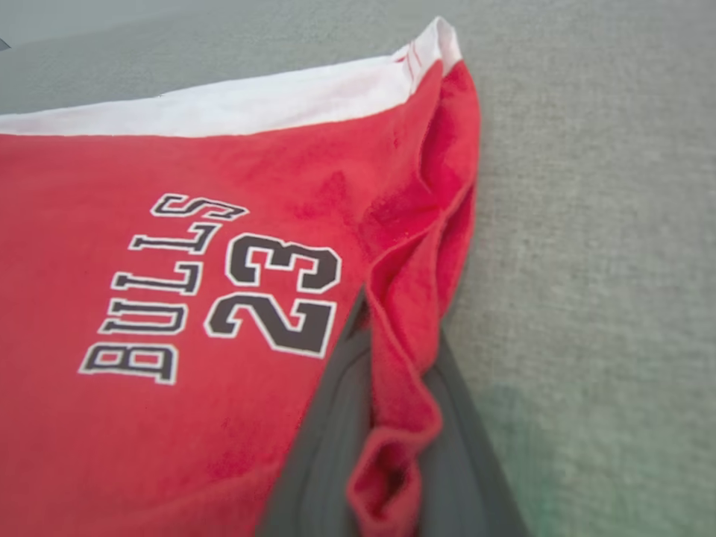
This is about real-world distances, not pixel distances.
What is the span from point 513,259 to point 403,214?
0.103 ft

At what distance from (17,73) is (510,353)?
35.7 centimetres

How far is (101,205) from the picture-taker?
0.130 meters

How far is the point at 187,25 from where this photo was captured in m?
0.221

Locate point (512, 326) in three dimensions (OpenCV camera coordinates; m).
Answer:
(0.037, 0.014, 0.083)

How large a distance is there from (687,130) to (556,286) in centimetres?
6.7

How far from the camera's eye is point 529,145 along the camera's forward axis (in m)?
0.106

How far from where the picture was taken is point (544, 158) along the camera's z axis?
102 mm

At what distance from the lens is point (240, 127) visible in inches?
5.45

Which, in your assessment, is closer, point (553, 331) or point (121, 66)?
point (553, 331)

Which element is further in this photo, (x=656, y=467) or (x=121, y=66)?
(x=121, y=66)

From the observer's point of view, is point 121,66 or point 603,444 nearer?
point 603,444

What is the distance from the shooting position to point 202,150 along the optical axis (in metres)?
0.136

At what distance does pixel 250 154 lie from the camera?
0.128 meters

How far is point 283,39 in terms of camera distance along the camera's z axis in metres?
0.181

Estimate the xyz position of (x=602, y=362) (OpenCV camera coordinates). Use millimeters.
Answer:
(53, 21, 74)

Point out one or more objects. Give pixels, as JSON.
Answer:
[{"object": "red garment", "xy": [145, 223]}]

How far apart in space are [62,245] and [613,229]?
167 millimetres
